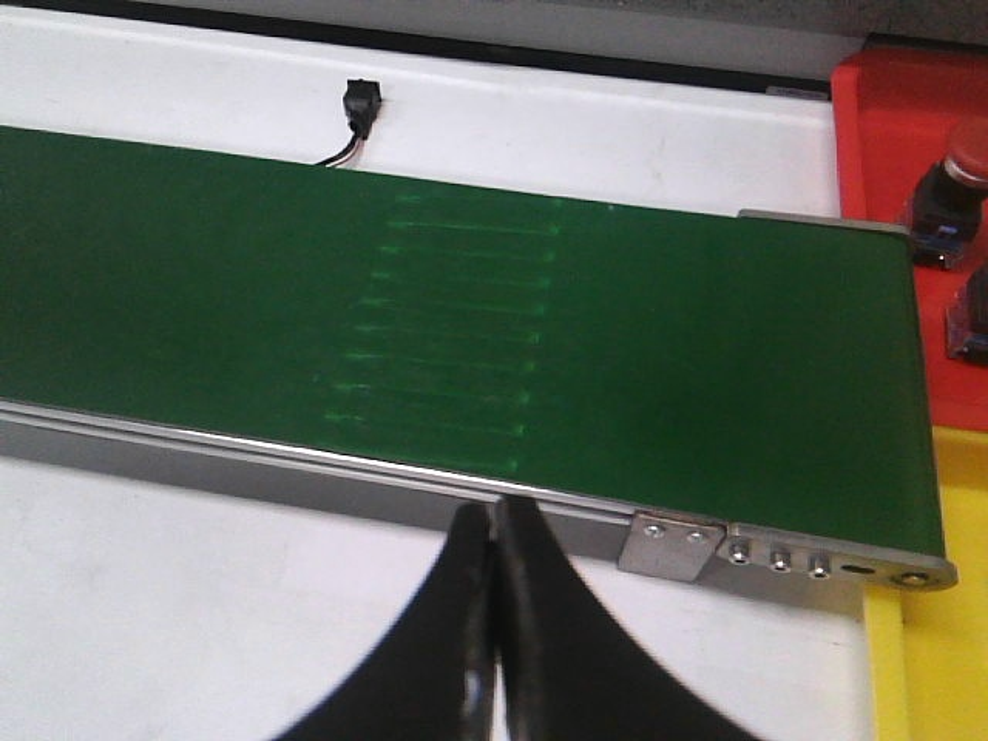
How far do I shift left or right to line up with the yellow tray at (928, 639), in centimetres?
18.0 cm right
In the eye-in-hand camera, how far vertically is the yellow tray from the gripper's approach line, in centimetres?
15.2 cm down
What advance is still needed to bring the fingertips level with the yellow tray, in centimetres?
15.5 cm
